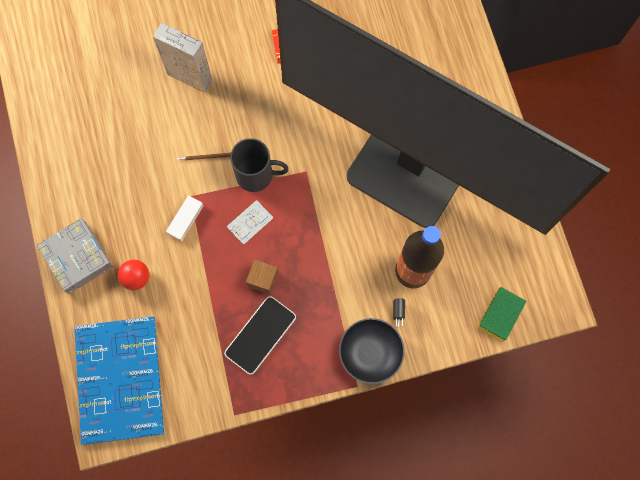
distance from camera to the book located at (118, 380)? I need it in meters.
1.73 metres
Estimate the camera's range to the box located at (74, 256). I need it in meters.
1.77 metres
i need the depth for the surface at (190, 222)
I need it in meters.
1.81 metres
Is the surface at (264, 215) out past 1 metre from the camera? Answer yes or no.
yes
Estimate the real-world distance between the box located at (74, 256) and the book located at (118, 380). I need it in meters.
0.27 metres
